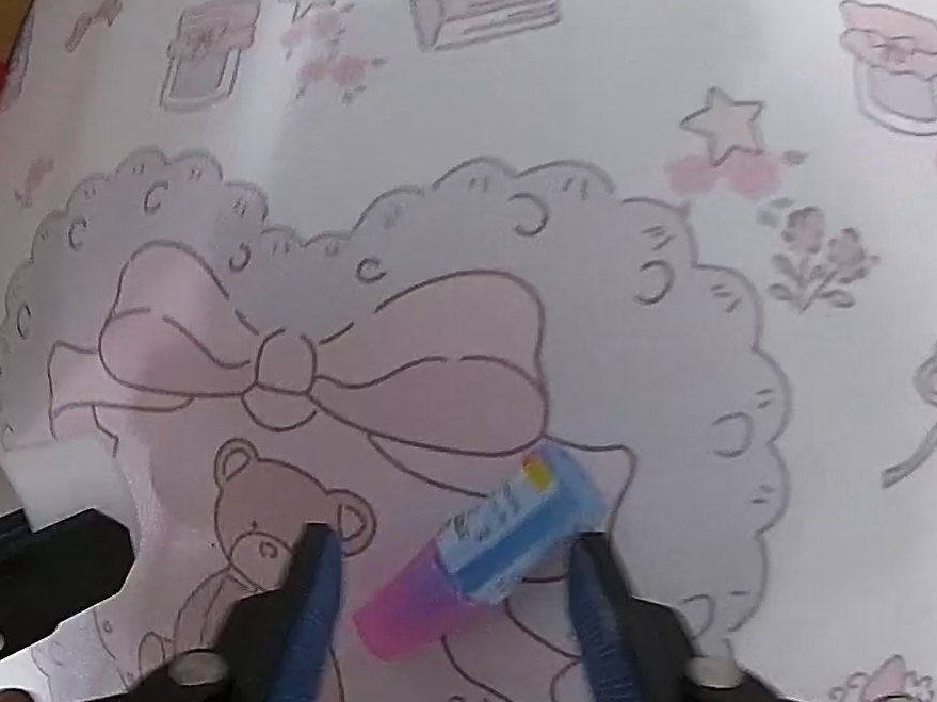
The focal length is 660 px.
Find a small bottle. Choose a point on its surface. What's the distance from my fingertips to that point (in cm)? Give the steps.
Where the fingertips would meet: pixel (446, 561), depth ≈ 12.9 cm
Small bottle: pixel (471, 568), depth ≈ 12.3 cm
Forward = object depth − fingertip depth = 12.3 − 12.9 = -0.6 cm
Right of the fingertips ≈ 0.5 cm
Down from the fingertips ≈ 0.0 cm
Straight-line distance = √(forward² + right² + down²) = √((-0.6)² + 0.5² + 0.0²) = 0.8 cm
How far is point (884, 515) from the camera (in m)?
0.121
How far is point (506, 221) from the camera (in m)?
0.147
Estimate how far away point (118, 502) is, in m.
0.135
